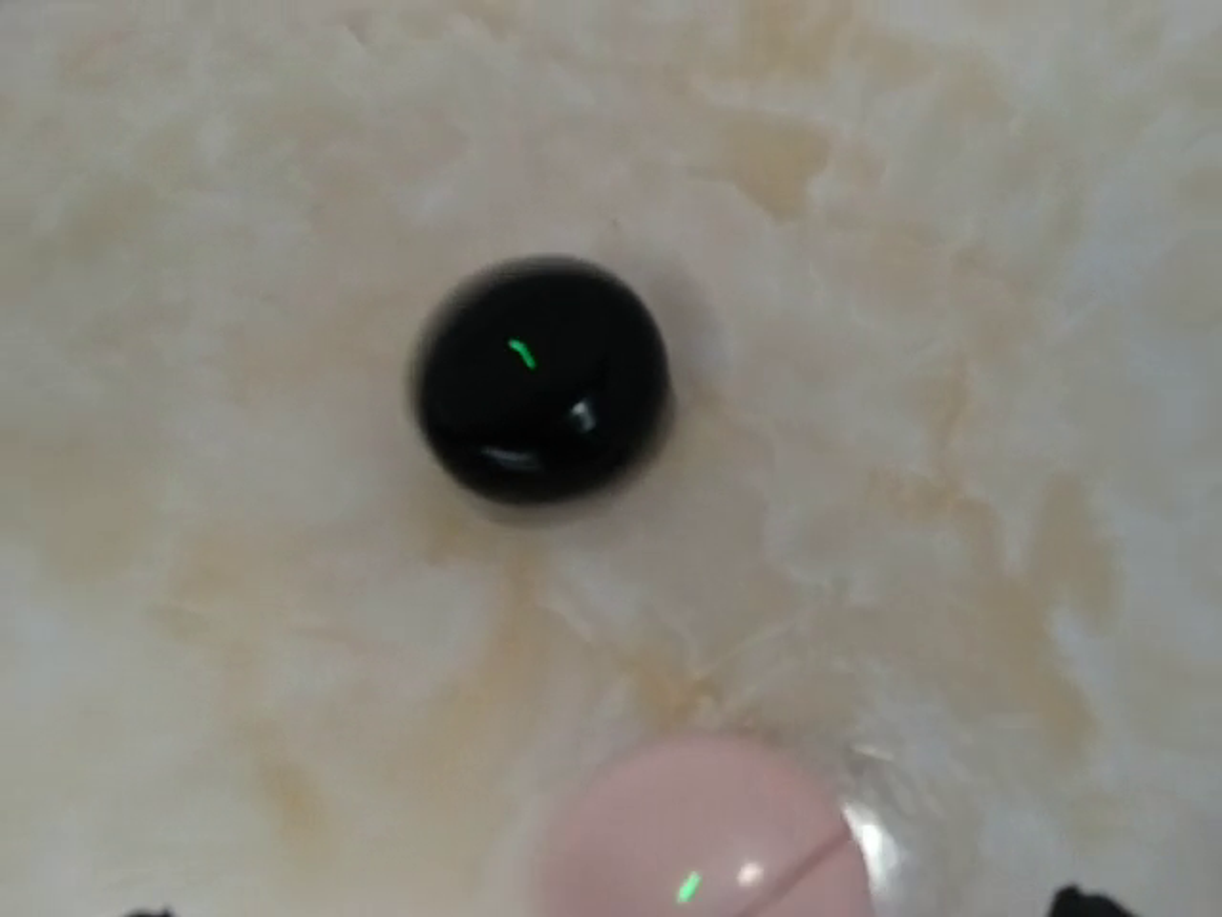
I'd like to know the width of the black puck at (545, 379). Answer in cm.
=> Somewhere near 4.8 centimetres.
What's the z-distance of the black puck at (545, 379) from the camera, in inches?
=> Maybe 6.7 inches.
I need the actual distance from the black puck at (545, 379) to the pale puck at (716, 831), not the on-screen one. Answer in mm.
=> Roughly 82 millimetres.
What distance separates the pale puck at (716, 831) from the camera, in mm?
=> The depth is 149 millimetres.
